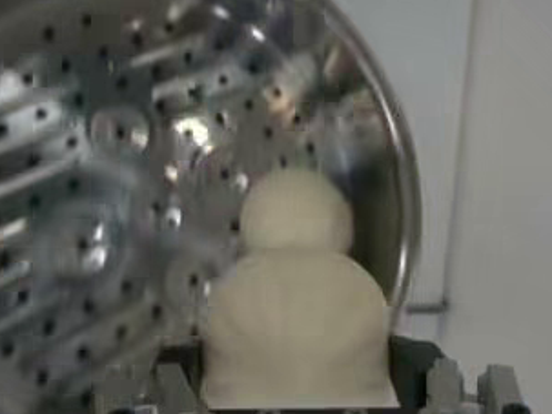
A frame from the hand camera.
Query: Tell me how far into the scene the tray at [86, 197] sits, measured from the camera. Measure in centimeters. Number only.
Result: 36.0
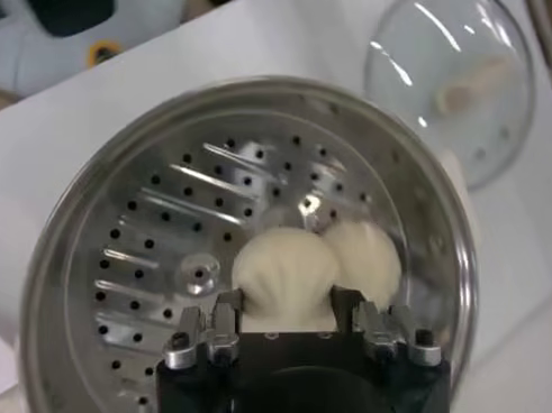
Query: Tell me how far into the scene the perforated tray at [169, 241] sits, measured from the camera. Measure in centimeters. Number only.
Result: 27.4
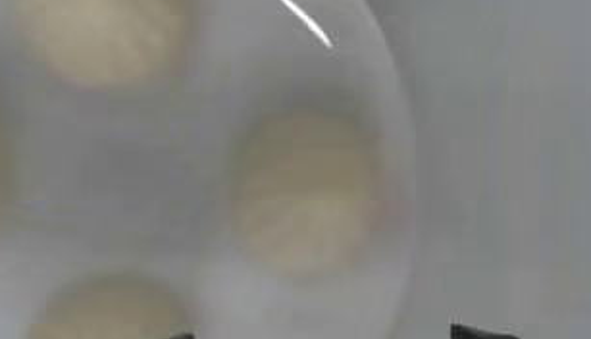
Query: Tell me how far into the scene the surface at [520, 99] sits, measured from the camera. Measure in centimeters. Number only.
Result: 40.1
